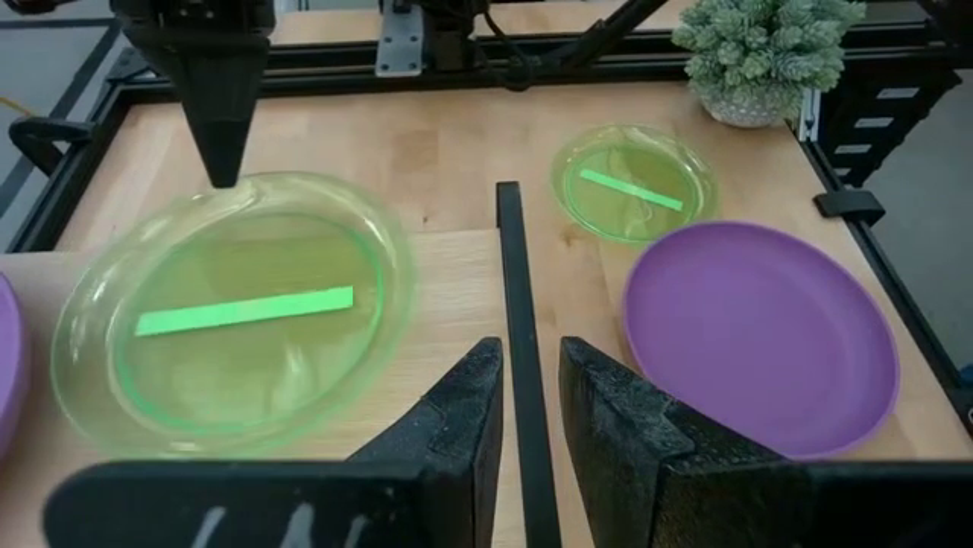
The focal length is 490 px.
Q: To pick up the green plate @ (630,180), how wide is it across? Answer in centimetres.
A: 15.4cm
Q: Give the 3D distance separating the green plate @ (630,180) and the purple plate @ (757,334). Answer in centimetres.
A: 18.3cm
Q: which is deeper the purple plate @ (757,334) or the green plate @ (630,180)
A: The green plate
